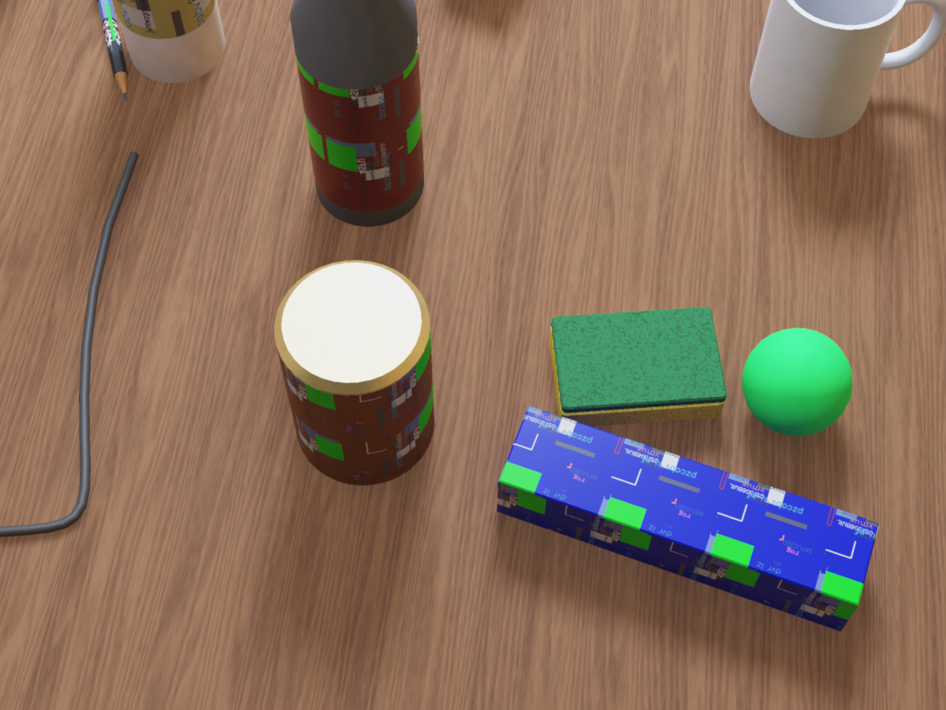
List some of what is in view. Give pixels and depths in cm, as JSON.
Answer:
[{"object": "can", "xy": [358, 371], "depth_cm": 67.6}, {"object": "mug", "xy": [829, 60], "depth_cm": 82.1}]

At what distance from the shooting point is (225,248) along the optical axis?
84.1cm

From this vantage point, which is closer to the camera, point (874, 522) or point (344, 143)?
point (874, 522)

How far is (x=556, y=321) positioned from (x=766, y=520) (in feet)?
0.517

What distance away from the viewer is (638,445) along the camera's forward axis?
736 mm

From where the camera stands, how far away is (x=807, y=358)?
74.1 centimetres

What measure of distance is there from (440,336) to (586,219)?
0.116 metres

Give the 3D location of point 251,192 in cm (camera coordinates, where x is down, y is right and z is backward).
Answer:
(-9.6, -13.1, -86.0)

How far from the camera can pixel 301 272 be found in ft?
2.733

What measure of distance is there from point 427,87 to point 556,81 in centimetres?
8.0

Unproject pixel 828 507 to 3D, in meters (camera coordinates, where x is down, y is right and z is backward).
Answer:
(0.075, 0.176, -0.720)

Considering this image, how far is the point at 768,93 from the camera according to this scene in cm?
87.1

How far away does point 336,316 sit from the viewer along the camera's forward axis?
69.0cm

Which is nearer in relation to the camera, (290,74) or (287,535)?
(287,535)

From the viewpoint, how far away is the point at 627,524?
715 millimetres

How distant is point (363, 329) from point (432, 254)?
162 millimetres

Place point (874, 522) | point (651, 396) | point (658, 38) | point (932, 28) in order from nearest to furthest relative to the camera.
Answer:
1. point (874, 522)
2. point (651, 396)
3. point (932, 28)
4. point (658, 38)

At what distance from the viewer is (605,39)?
36.20 inches
